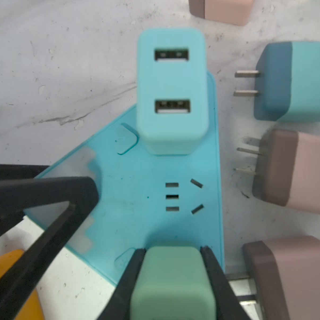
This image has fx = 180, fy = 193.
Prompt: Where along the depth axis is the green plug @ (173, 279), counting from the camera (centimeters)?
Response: About 6.3 centimeters.

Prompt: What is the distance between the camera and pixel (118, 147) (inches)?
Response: About 4.2 inches.

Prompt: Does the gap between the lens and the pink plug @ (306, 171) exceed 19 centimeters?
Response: No.

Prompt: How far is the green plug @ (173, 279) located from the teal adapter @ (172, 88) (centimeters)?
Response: About 6.2 centimeters.

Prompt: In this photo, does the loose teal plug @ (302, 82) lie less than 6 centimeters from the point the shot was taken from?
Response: No.

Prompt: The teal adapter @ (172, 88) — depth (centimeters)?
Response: About 6.2 centimeters.

